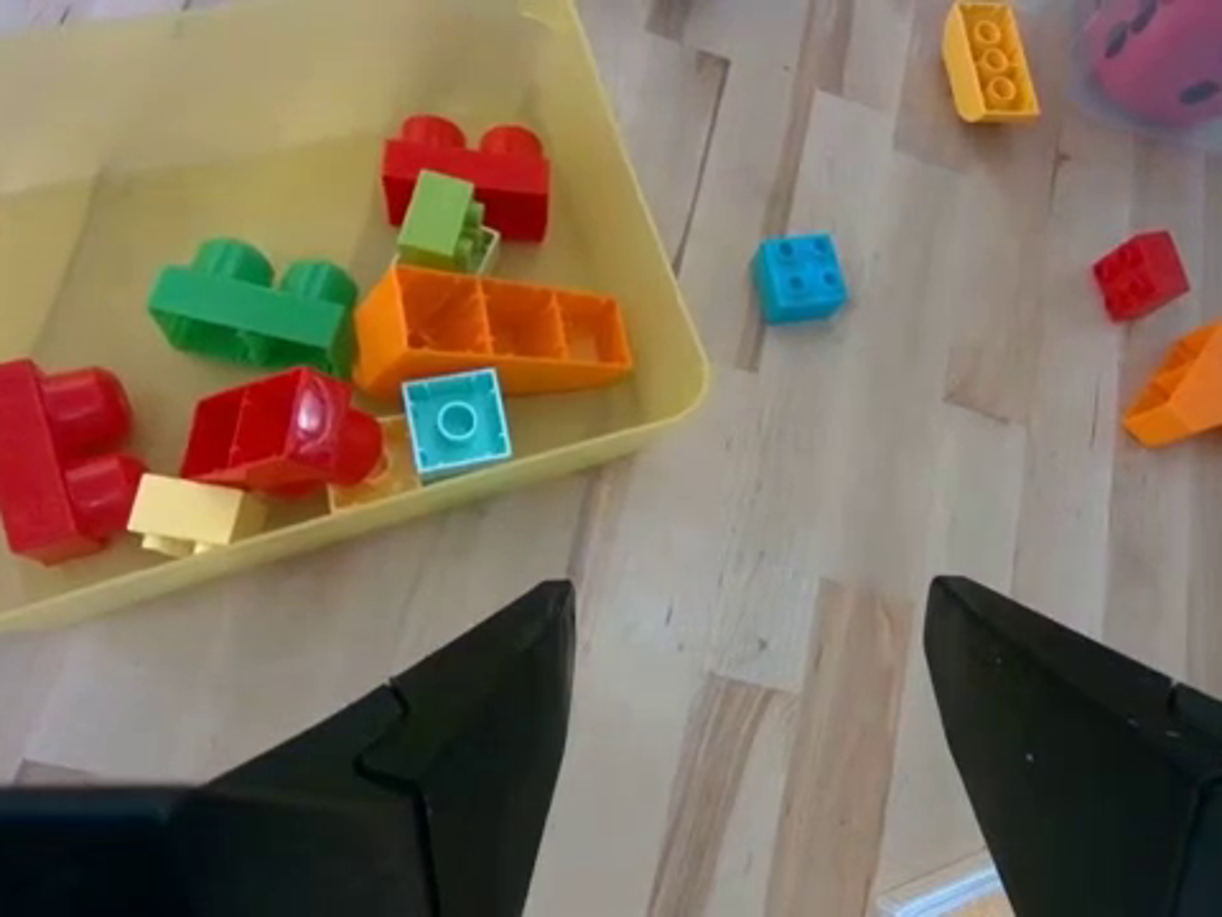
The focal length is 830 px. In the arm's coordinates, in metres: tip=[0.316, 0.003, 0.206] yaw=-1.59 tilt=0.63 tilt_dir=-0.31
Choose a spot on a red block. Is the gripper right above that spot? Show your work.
Red block: at (52, 419)
Spot straight below the gripper: (595, 654)
Offset right in the picture ~ -0.189 m
Offset up in the picture ~ 0.075 m
Picture right, in the arm's axes = (cos(yaw), sin(yaw)) = (cos(-1.59), sin(-1.59)) = (-0.019, -1.000)
Picture up, in the arm's axes = (-sin(yaw), cos(yaw)) = (1.000, -0.019)
Move = offset right * picture right + offset up * picture up = -0.189 * (-0.019, -1.000) + 0.075 * (1.000, -0.019) = (0.079, 0.188) m
Target = tip + move = (0.316, 0.003) + (0.079, 0.188) = (0.395, 0.191) m
Length of the move = sqrt(0.079**2 + 0.188**2) = 0.204 m
Lined up (within 0.02 m)? 0.204 >= 0.02, so no
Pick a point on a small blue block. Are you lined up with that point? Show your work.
Small blue block: at (454, 403)
Spot straight below the gripper: (595, 654)
Offset right in the picture ~ -0.056 m
Offset up in the picture ~ 0.084 m
Picture right, in the arm's axes = (cos(yaw), sin(yaw)) = (cos(-1.59), sin(-1.59)) = (-0.019, -1.000)
Picture up, in the arm's axes = (-sin(yaw), cos(yaw)) = (1.000, -0.019)
Move = offset right * picture right + offset up * picture up = -0.056 * (-0.019, -1.000) + 0.084 * (1.000, -0.019) = (0.085, 0.054) m
Target = tip + move = (0.316, 0.003) + (0.085, 0.054) = (0.401, 0.057) m
Length of the move = sqrt(0.085**2 + 0.054**2) = 0.101 m
Lined up (within 0.02 m)? 0.101 >= 0.02, so no
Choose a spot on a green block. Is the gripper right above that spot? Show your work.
Green block: at (232, 319)
Spot straight below the gripper: (595, 654)
Offset right in the picture ~ -0.134 m
Offset up in the picture ~ 0.113 m
Picture right, in the arm's axes = (cos(yaw), sin(yaw)) = (cos(-1.59), sin(-1.59)) = (-0.019, -1.000)
Picture up, in the arm's axes = (-sin(yaw), cos(yaw)) = (1.000, -0.019)
Move = offset right * picture right + offset up * picture up = -0.134 * (-0.019, -1.000) + 0.113 * (1.000, -0.019) = (0.116, 0.132) m
Target = tip + move = (0.316, 0.003) + (0.116, 0.132) = (0.432, 0.135) m
Length of the move = sqrt(0.116**2 + 0.132**2) = 0.176 m
Lined up (within 0.02 m)? 0.176 >= 0.02, so no
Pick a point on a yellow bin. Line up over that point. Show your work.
Yellow bin: at (92, 143)
Spot straight below the gripper: (595, 654)
Offset right in the picture ~ -0.204 m
Offset up in the picture ~ 0.193 m
Picture right, in the arm's axes = (cos(yaw), sin(yaw)) = (cos(-1.59), sin(-1.59)) = (-0.019, -1.000)
Picture up, in the arm's axes = (-sin(yaw), cos(yaw)) = (1.000, -0.019)
Move = offset right * picture right + offset up * picture up = -0.204 * (-0.019, -1.000) + 0.193 * (1.000, -0.019) = (0.197, 0.200) m
Target = tip + move = (0.316, 0.003) + (0.197, 0.200) = (0.513, 0.203) m
Length of the move = sqrt(0.197**2 + 0.200**2) = 0.281 m
Lined up before the move (within 0.02 m)? 0.281 >= 0.02, so no
